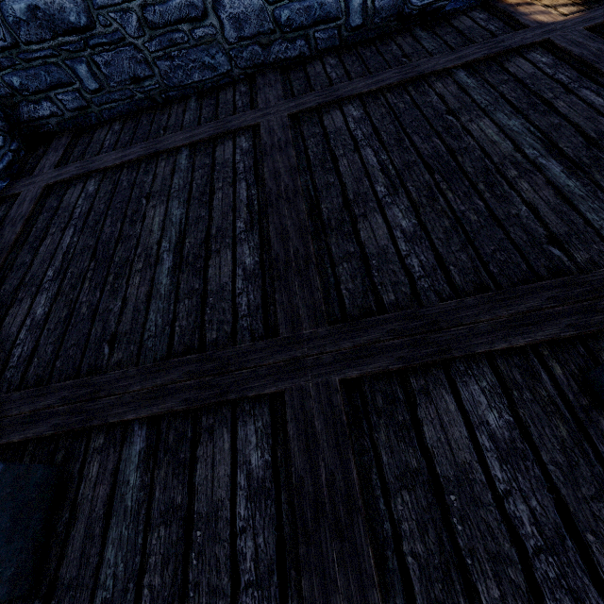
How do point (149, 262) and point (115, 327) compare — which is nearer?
point (115, 327)

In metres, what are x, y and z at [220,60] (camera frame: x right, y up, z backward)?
(-1.07, 3.15, -3.95)

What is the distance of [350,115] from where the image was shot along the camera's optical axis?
307 cm

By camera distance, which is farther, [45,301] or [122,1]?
[122,1]

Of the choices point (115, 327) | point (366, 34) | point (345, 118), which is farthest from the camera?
point (366, 34)

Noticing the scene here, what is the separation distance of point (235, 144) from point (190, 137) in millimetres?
650

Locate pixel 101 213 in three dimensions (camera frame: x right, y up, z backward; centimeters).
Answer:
(-205, 90, -308)

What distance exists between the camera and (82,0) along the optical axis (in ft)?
11.0

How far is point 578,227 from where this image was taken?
1.87 m

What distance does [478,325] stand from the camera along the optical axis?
165cm

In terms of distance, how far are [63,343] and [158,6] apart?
3.90 m

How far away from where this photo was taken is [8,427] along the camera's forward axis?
6.35 feet

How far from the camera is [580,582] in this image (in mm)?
1110

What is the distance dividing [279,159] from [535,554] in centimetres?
309

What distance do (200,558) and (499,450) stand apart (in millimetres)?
1454

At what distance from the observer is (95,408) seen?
188cm

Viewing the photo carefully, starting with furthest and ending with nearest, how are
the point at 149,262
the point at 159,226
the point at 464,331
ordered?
the point at 159,226 > the point at 149,262 > the point at 464,331

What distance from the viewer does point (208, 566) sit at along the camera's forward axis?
1368 millimetres

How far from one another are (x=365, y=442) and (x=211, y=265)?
1659 millimetres

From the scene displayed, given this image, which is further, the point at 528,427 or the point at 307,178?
the point at 307,178

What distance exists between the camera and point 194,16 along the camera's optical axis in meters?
3.57

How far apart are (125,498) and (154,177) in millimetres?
2962

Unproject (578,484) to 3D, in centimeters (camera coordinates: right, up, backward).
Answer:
(115, -76, -125)
